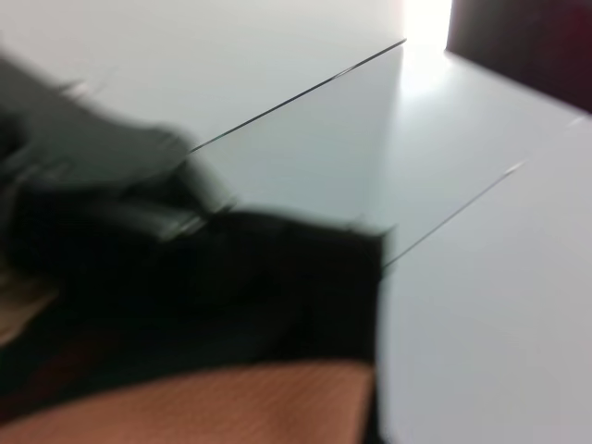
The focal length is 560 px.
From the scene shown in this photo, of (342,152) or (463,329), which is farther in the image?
(342,152)

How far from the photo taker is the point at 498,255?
673 mm

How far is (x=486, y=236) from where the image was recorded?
69.6 cm

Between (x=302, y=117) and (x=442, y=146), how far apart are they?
22.7 cm

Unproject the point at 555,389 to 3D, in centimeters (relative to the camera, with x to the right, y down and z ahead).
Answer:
(24.5, 16.2, 54.8)

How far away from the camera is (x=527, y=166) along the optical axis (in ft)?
2.57

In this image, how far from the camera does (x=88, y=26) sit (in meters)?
0.69

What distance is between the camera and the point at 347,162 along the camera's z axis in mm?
818

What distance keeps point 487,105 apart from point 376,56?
23.7cm

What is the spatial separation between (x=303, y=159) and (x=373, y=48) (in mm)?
321

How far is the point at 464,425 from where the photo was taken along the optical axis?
1.737 ft

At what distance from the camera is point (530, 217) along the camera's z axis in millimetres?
714

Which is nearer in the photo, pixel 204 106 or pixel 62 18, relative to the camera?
pixel 62 18

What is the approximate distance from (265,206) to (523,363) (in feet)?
1.23

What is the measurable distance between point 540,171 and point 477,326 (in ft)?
0.94

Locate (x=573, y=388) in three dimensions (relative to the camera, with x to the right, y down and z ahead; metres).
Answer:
(0.262, 0.160, 0.548)

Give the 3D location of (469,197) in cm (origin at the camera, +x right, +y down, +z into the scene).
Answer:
(22.2, -3.4, 74.8)

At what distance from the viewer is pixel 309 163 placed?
0.82 m

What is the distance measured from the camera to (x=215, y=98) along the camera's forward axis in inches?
33.37

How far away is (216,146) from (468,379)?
1.658ft

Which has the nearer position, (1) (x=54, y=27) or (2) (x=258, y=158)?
(1) (x=54, y=27)
